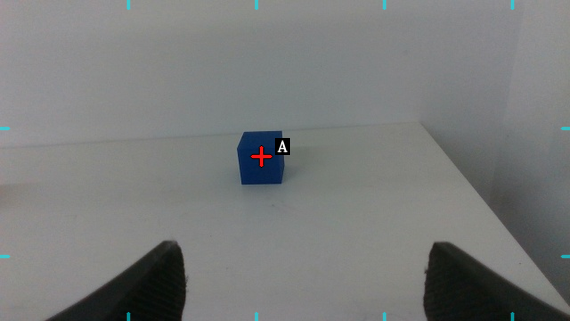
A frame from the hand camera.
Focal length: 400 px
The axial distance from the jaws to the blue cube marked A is 34.6 centimetres.
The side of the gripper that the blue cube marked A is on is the left.
